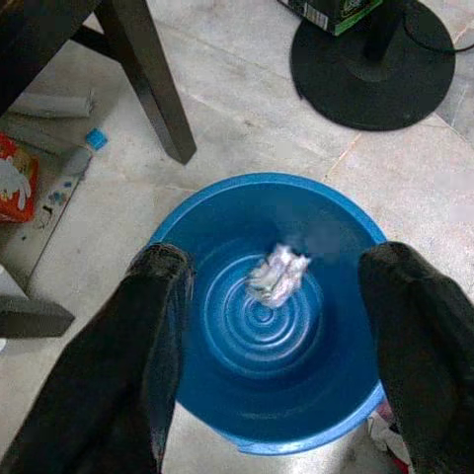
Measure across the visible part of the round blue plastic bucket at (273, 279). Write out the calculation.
True size ≈ 26.7 cm
Opposite edges: (255, 174), (304, 452)
Size in pixels = √((304 - 255)² + (452 - 174)²) = 282 px
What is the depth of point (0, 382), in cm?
62.7
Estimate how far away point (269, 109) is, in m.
0.715
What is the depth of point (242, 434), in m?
0.370
